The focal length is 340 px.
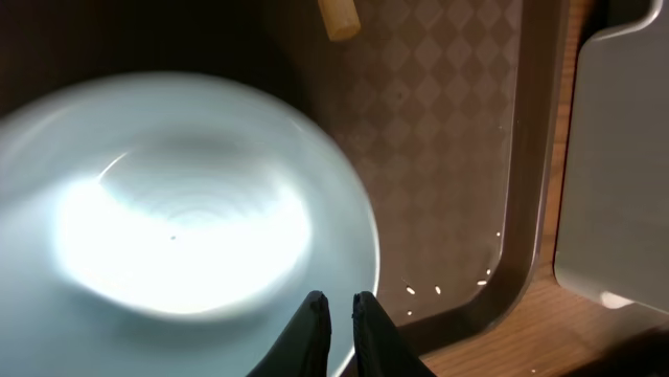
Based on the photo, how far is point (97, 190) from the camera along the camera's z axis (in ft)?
0.396

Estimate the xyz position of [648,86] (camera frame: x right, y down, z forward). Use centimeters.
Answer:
(15.6, -5.2, 16.9)

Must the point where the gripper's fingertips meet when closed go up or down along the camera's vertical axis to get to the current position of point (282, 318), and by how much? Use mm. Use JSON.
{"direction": "down", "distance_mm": 21}

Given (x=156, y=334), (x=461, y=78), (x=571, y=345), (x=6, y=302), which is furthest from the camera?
(x=571, y=345)

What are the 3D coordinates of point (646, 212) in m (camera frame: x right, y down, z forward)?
(0.165, 0.012, 0.179)

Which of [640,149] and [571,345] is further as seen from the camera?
[571,345]

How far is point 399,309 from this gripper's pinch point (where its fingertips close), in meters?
0.108

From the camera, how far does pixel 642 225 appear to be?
0.182m

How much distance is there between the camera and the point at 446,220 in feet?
0.616

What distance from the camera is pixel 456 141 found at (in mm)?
177

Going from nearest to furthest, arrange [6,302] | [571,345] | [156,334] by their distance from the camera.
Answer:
[6,302] < [156,334] < [571,345]

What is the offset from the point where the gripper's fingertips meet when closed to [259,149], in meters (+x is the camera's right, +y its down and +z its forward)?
(-0.029, -0.049, 0.036)

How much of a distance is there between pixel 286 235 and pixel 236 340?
4.8 centimetres

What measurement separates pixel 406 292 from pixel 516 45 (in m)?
0.144

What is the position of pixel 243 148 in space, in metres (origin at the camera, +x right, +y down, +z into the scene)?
(-0.036, -0.016, 0.130)

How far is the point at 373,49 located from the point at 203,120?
0.260 ft

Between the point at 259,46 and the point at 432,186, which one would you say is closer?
the point at 259,46

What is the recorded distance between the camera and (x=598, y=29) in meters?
0.196

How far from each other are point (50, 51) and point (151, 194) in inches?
2.19

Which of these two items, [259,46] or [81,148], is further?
[259,46]

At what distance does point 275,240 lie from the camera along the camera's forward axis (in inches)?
5.75

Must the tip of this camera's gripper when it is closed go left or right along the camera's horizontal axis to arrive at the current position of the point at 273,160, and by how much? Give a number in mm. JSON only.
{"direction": "left", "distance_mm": 24}

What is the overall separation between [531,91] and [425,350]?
0.154 metres

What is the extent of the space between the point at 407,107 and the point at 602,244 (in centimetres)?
15.1

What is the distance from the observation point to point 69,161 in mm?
111

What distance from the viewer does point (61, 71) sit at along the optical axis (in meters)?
0.113

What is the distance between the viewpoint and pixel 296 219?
14.5 centimetres
